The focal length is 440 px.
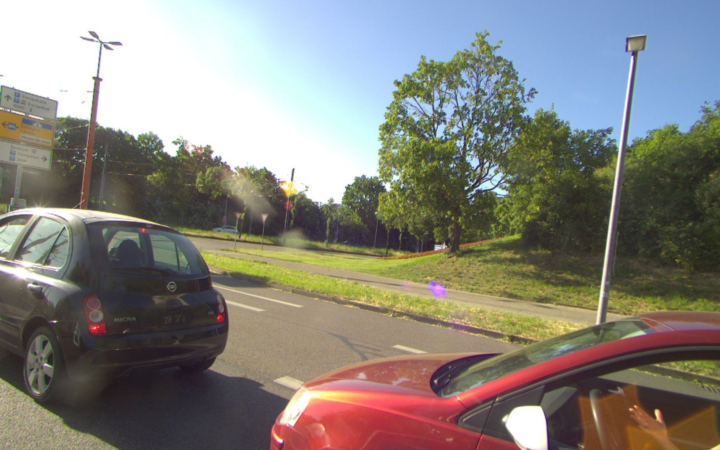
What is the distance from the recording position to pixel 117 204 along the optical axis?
67.5 m

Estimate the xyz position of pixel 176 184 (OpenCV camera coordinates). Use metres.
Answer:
(-31.38, -6.65, 73.67)

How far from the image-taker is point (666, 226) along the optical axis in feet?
61.0

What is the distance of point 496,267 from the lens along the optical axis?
2067 centimetres

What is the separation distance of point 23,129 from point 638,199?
27839 mm

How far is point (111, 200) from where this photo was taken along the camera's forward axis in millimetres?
66822

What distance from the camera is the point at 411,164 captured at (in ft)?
67.3

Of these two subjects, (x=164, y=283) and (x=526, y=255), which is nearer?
(x=164, y=283)

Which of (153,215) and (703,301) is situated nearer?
(703,301)

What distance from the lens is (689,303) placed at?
1482cm

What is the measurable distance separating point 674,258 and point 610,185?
502 cm

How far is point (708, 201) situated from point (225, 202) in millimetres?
70039

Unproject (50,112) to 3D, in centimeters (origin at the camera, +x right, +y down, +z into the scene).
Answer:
(-1472, -512, 2049)

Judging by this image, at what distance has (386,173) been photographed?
24830 mm

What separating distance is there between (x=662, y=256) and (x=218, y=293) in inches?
750

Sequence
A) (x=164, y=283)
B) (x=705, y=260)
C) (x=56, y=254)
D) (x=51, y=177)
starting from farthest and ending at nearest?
(x=51, y=177)
(x=705, y=260)
(x=56, y=254)
(x=164, y=283)

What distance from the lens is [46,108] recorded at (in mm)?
20362

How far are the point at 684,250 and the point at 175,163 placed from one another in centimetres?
7152

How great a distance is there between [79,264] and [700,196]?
21435 millimetres

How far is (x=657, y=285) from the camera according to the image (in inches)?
643

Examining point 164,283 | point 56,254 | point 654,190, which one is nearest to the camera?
point 164,283

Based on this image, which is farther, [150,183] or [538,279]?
[150,183]

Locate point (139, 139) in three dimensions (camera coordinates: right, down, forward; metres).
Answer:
(-36.95, -13.77, 72.47)
